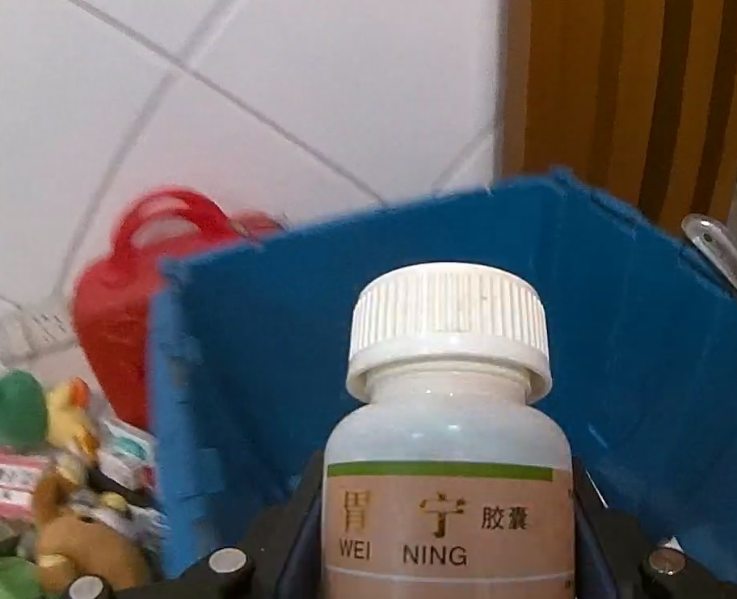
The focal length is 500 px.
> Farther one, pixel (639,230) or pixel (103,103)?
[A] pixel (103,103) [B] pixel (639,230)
[A]
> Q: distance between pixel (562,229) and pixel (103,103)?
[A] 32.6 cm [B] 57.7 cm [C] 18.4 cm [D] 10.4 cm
[B]
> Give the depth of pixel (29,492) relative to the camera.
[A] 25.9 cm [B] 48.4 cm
[B]
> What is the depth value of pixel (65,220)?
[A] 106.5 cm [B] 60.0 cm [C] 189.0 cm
[B]
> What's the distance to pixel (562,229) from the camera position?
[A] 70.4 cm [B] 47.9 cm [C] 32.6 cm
[B]
